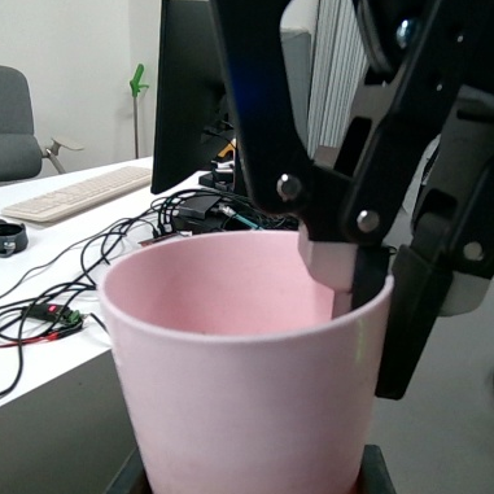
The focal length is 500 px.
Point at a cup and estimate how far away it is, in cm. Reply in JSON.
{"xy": [248, 387], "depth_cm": 9.5}
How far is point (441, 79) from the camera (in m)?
0.109
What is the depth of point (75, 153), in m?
2.282
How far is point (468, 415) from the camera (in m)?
0.713
